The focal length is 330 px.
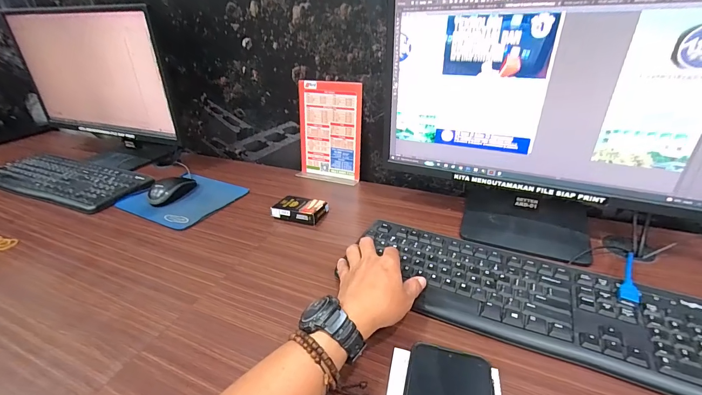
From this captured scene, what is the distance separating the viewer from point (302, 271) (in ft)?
1.58

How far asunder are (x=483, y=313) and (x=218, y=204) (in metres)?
0.52

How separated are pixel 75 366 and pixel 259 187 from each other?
44.4 centimetres

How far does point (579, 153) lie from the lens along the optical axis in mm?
471

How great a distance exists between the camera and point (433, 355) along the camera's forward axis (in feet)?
1.12

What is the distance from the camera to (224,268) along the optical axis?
49.1 cm

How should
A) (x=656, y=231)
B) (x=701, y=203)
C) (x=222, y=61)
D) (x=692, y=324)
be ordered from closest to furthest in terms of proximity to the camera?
(x=692, y=324), (x=701, y=203), (x=656, y=231), (x=222, y=61)

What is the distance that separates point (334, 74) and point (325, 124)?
0.355 ft

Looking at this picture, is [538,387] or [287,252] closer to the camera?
[538,387]

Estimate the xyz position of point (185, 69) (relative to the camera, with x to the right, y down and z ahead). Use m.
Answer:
(-0.434, -0.337, 0.863)

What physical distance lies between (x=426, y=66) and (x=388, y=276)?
339 mm

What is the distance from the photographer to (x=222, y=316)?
413 millimetres

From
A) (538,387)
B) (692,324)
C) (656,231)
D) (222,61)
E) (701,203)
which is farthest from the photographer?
(222,61)

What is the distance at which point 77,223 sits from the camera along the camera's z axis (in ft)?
2.09

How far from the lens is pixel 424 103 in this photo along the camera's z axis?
54.1 centimetres

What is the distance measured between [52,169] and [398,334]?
0.94 metres

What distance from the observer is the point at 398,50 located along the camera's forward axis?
52.4cm

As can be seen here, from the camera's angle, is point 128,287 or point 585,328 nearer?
point 585,328

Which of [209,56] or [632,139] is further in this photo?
[209,56]

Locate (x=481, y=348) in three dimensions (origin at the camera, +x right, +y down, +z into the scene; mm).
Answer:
(144, 167, 362)

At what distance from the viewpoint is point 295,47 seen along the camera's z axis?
2.316 feet

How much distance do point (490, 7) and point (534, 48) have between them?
0.269ft

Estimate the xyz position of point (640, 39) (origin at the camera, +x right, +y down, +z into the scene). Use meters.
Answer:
(0.348, -0.190, 0.395)
